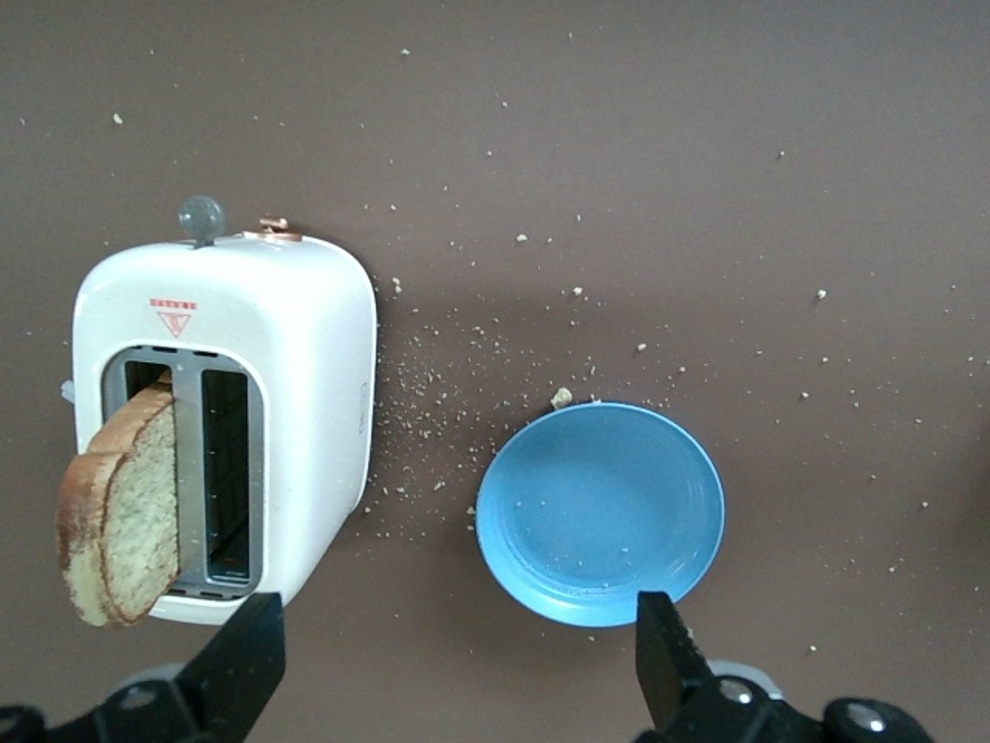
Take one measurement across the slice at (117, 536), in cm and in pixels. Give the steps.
True span ~ 10.1 cm
Edge pixels: (115, 414), (119, 625)
Apparent span = sqrt((119 - 115)**2 + (625 - 414)**2) = 211 px
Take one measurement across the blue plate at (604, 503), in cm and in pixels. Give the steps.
True span ~ 19.5 cm
Edge pixels: (489, 567), (709, 460)
Apparent span = sqrt((709 - 489)**2 + (567 - 460)**2) = 245 px
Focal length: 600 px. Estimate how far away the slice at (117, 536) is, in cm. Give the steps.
Distance from the camera = focal length * true span / apparent span = 600 * 10.1 / 211 = 28.7 cm
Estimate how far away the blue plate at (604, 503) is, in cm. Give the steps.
Distance from the camera = focal length * true span / apparent span = 600 * 19.5 / 245 = 47.8 cm
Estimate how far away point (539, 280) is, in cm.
45.3
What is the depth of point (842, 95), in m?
0.41
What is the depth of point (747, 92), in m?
0.41
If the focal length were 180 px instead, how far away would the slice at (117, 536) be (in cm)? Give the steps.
Distance from the camera = focal length * true span / apparent span = 180 * 10.1 / 211 = 8.6 cm
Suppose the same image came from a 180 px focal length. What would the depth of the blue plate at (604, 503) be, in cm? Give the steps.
Distance from the camera = focal length * true span / apparent span = 180 * 19.5 / 245 = 14.3 cm
